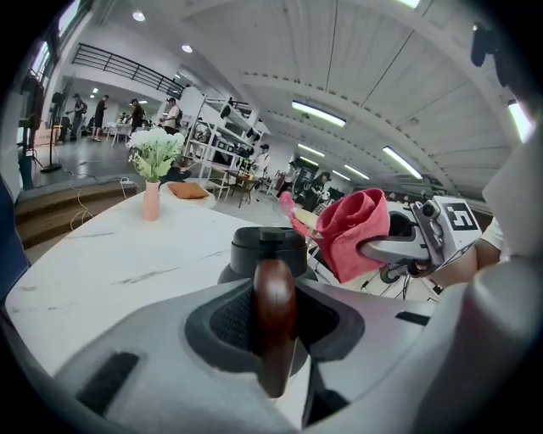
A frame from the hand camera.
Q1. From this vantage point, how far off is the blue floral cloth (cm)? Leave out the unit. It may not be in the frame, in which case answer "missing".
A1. missing

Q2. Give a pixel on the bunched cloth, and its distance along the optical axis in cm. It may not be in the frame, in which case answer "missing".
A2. x=356, y=233, 11.2 cm

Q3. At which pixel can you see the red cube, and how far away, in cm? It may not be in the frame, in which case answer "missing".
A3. missing

